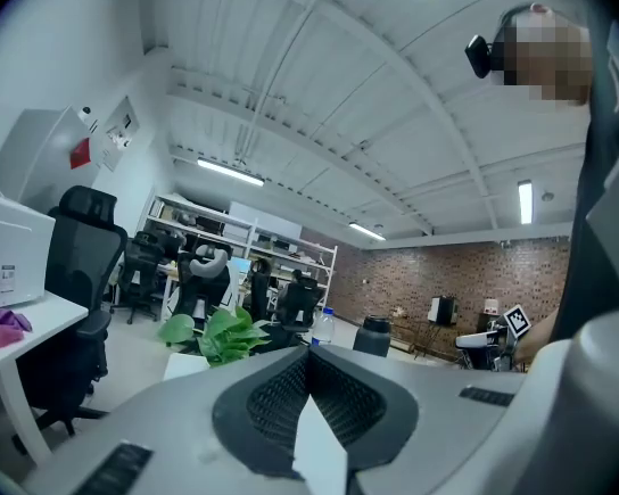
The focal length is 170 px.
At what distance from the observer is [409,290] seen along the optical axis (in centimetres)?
395.3

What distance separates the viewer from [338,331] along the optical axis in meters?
3.90

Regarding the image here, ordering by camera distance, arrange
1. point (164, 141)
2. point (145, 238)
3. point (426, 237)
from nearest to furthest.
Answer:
point (145, 238) → point (164, 141) → point (426, 237)

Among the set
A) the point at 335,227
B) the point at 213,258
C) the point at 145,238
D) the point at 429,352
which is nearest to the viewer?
the point at 213,258

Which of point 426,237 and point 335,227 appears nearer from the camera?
point 426,237

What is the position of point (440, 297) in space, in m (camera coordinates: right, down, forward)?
(2.234, 0.819, 2.443)

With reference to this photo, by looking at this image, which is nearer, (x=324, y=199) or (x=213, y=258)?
(x=213, y=258)

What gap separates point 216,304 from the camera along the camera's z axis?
4.365 feet

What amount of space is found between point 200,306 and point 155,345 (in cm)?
86.2

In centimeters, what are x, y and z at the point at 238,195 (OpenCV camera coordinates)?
(-169.9, -127.8, 387.6)

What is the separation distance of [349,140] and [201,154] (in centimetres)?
290.4

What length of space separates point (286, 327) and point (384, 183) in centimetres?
284.2

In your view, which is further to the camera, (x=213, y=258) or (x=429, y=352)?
(x=429, y=352)

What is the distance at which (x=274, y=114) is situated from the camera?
76.56 inches

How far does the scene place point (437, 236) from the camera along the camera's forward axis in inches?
144.44

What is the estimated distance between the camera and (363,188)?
10.477 ft

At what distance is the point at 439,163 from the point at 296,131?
2087 millimetres

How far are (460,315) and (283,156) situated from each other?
183.24 inches

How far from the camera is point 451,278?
3.20 metres

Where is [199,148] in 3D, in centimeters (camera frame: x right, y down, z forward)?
(-214.1, -199.3, 280.0)

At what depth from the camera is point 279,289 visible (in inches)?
121.82

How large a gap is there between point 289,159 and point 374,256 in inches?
150.17

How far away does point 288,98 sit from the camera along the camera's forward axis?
1.68m
